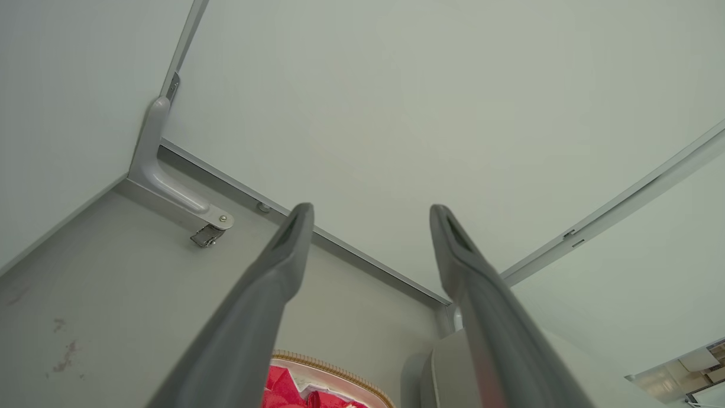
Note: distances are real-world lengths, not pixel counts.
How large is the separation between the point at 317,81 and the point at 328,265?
491 millimetres

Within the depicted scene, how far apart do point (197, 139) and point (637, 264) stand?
1.227m

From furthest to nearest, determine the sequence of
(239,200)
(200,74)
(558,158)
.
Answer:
1. (239,200)
2. (558,158)
3. (200,74)

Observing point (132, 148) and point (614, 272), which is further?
point (614, 272)

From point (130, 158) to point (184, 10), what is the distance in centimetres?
27.6

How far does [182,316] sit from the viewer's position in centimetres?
50.7

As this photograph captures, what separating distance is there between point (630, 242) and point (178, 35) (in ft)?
3.690

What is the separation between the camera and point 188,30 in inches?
16.12

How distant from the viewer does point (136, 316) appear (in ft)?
1.517

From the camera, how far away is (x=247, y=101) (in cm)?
57.3

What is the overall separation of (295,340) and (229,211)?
35.1cm

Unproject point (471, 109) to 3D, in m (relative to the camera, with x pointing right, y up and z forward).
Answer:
(0.219, 0.192, 0.571)

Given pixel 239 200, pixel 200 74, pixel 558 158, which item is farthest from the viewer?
pixel 239 200

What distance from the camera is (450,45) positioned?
1.646ft

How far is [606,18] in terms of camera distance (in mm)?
460

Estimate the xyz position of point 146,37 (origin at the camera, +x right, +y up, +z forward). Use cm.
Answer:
(-26.5, 20.5, 33.6)

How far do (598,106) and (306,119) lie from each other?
596 mm

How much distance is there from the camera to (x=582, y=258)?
0.805 m

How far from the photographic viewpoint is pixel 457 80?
53.8cm

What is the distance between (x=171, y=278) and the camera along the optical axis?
0.534 m

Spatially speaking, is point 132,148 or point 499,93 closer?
point 132,148

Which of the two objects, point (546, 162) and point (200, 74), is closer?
point (200, 74)

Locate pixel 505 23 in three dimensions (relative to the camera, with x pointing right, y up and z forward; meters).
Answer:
(0.247, 0.311, 0.475)
